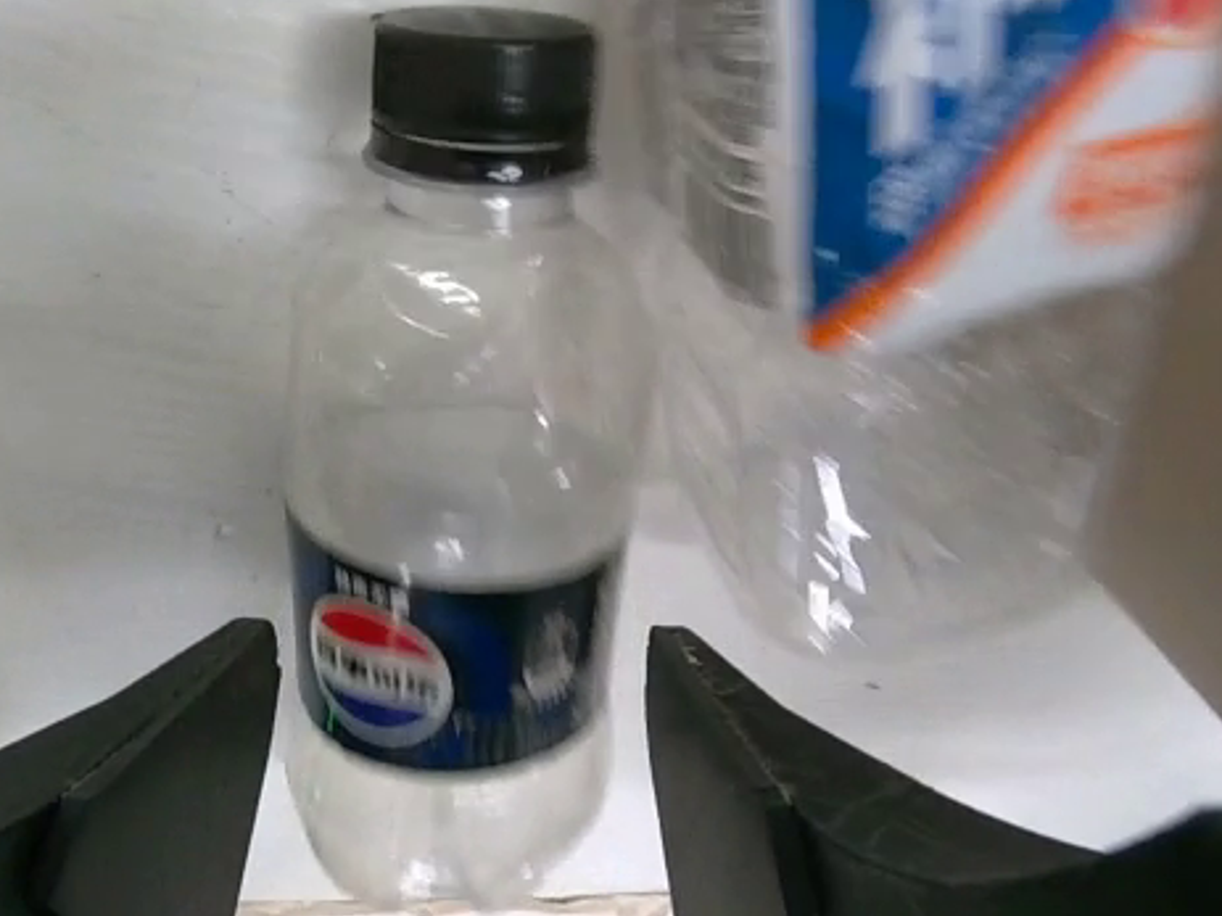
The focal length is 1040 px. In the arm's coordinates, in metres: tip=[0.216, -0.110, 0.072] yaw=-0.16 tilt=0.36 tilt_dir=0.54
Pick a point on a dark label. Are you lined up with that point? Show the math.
Dark label: pixel (452, 653)
Going straight down, the gripper lands at: (445, 620)
Offset right in the image ≈ 0.001 m
Offset up in the image ≈ -0.007 m
Image right, in the arm's axes = (cos(yaw), sin(yaw)) = (cos(-0.16), sin(-0.16)) = (0.987, -0.159)
Image up, in the arm's axes = (-sin(yaw), cos(yaw)) = (0.159, 0.987)
Move = offset right * image right + offset up * image up = 0.001 * (0.987, -0.159) + (-0.007) * (0.159, 0.987) = (0.000, -0.007) m
Goal = tip + move = (0.216, -0.110) + (0.000, -0.007) = (0.216, -0.117) m
Length of the move = sqrt(0.000^2 + (-0.007)^2) = 0.007 m
Lined up (within 0.02 m)? 0.007 < 0.02, so yes
